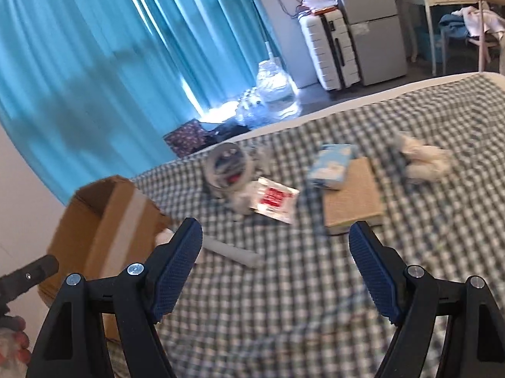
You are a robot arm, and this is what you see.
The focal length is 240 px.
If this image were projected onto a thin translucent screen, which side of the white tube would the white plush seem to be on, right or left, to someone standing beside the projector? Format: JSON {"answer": "right"}
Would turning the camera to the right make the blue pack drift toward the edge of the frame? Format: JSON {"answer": "no"}
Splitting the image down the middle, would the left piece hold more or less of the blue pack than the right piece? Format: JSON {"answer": "less"}
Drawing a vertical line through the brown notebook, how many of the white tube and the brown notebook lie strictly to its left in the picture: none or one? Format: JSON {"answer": "one"}
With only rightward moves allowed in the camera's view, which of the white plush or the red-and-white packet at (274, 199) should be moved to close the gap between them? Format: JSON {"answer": "the red-and-white packet"}
